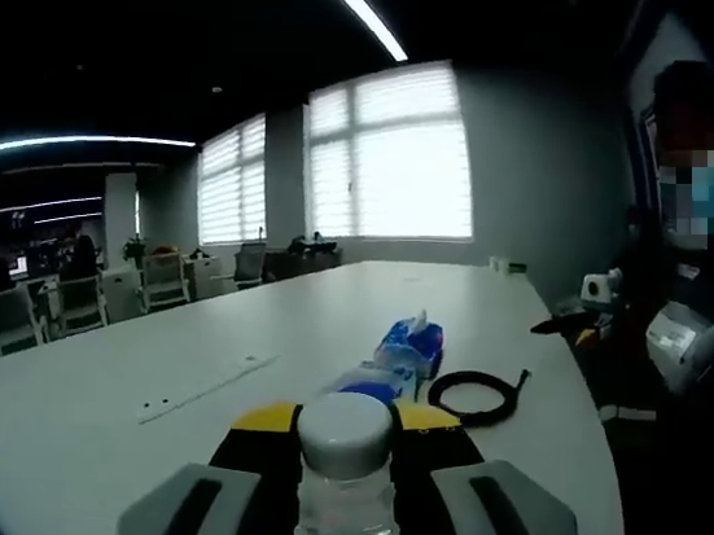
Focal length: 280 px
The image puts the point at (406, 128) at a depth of 7.6 ft.
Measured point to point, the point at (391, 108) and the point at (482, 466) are 9.2 ft apart.
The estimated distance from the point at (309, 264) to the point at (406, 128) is 5.1 ft.
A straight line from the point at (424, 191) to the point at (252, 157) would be 7.7 ft long.
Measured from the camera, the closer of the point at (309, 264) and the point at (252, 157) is the point at (309, 264).
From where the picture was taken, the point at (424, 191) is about 7.6 ft away.
